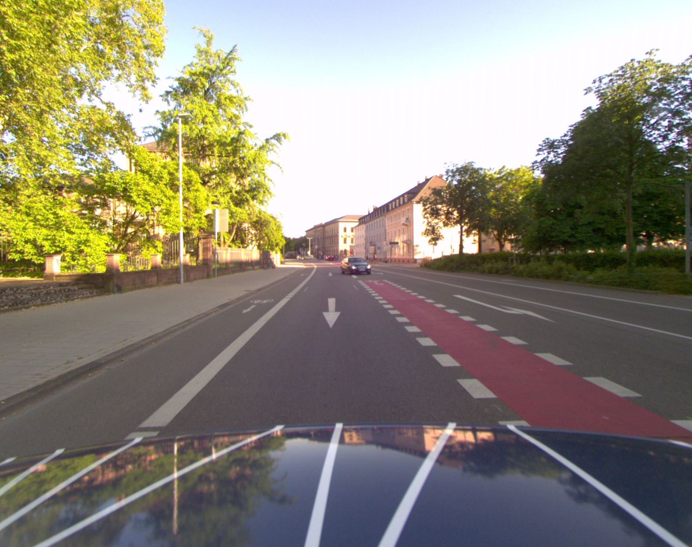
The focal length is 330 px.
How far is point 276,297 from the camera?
13.5 metres

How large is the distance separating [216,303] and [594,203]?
57.6 ft

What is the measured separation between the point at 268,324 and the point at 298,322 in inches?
28.6

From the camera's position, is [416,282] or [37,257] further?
[416,282]

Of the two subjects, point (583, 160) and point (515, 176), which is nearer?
point (583, 160)

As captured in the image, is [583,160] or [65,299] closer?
[65,299]

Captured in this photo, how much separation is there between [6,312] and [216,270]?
13920mm

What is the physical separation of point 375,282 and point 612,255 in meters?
16.3

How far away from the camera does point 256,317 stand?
9.07 m

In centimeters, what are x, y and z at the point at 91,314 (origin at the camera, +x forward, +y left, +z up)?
(887, 681, -109)

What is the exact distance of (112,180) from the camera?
14.8m

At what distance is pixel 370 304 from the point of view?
10.9 metres

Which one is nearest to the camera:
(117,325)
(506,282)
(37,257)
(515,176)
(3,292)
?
(117,325)

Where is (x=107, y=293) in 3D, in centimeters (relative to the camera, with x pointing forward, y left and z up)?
(1210, 873, -70)

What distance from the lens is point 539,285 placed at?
17.8 metres

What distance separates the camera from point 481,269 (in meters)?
27.6

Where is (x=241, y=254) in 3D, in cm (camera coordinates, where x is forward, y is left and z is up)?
(2850, 904, 167)

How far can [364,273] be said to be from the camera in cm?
2806

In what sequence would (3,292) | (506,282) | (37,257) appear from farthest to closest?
(506,282)
(37,257)
(3,292)

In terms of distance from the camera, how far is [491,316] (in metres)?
8.77

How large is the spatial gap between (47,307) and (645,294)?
20686mm

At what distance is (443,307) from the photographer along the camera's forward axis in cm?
1015

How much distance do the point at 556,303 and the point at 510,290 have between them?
13.7 ft
